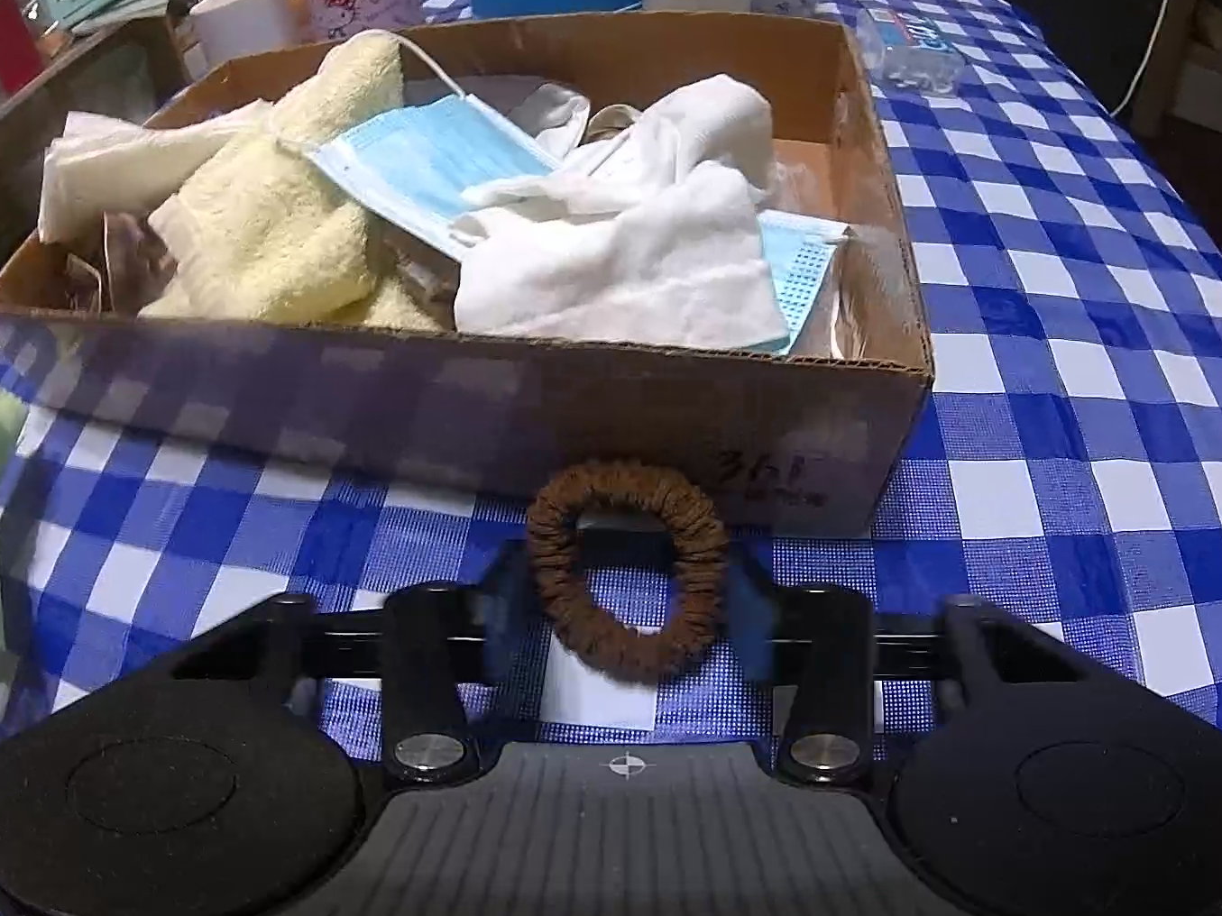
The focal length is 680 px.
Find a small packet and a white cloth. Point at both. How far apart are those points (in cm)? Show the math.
Small packet: pixel (913, 43), depth ≈ 33.8 cm
White cloth: pixel (629, 242), depth ≈ 18.1 cm
Difference in the image plane ≈ 24.1 cm
Depth difference = 33.8 - 18.1 = 15.7 cm
Total distance = √(difference in the image plane² + depth difference²) = √(24.1² + 15.7²) = 28.8 cm
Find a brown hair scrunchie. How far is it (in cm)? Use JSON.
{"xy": [629, 571], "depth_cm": 17.2}
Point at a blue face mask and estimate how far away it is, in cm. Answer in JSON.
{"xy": [430, 160], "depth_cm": 22.5}
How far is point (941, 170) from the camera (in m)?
0.292
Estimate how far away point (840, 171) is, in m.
0.250
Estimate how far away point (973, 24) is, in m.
0.456
